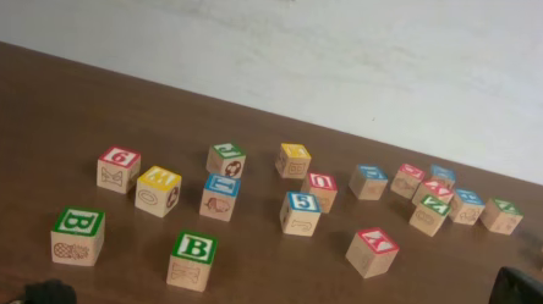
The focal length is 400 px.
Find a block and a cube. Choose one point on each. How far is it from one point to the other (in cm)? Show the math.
Block: pixel (78, 230), depth: about 28.5 cm
Cube: pixel (192, 255), depth: about 29.1 cm
Offset in the image plane: about 8.3 cm
Depth offset = 29.1 - 28.5 = 0.6 cm
Distance = sqrt(offset in the image plane^2 + depth offset^2) = sqrt(8.3^2 + 0.6^2) = 8.3 cm
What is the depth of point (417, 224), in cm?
45.0
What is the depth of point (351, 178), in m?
0.51
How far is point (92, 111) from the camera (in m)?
0.49
